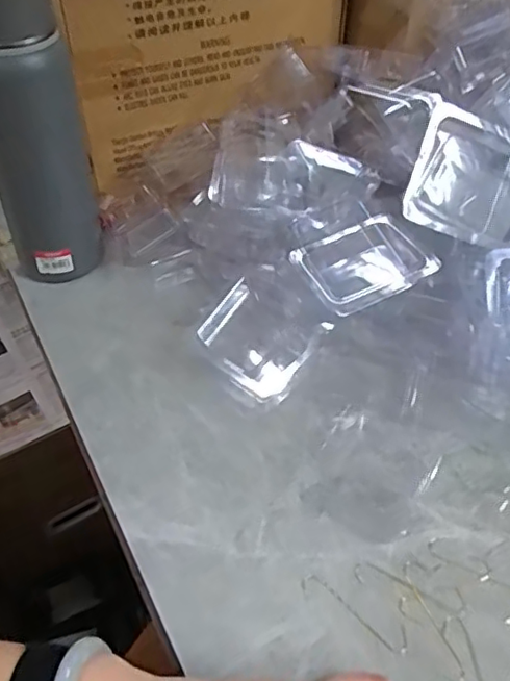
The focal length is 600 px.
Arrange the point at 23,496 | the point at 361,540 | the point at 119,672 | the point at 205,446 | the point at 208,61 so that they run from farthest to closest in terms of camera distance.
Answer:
the point at 23,496
the point at 208,61
the point at 205,446
the point at 361,540
the point at 119,672

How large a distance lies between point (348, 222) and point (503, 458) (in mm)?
206

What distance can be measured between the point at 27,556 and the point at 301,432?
741mm

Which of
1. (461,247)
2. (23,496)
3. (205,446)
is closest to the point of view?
(205,446)

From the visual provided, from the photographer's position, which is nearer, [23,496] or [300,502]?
[300,502]

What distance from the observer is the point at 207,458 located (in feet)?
1.44

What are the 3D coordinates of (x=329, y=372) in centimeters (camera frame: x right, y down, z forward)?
(5.8, 2.3, 49.0)

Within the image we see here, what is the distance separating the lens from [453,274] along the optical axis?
500 mm

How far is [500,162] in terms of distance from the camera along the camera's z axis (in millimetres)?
474

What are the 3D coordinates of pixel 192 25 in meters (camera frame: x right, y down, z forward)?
(-0.059, -0.298, 0.533)

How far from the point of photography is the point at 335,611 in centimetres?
37.1

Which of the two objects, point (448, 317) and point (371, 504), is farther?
point (448, 317)

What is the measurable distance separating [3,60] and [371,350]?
36.7 centimetres

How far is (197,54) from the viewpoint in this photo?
1.828 ft

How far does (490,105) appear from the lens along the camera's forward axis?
1.540 feet

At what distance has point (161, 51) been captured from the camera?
54.0 centimetres

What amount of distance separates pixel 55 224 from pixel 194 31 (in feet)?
0.74

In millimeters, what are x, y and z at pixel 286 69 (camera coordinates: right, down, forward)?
(33, -283, 599)

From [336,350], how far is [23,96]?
325 millimetres

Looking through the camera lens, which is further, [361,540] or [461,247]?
[461,247]

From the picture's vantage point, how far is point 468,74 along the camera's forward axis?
19.98 inches

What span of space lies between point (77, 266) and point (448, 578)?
40.7cm

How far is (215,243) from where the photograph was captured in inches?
21.44
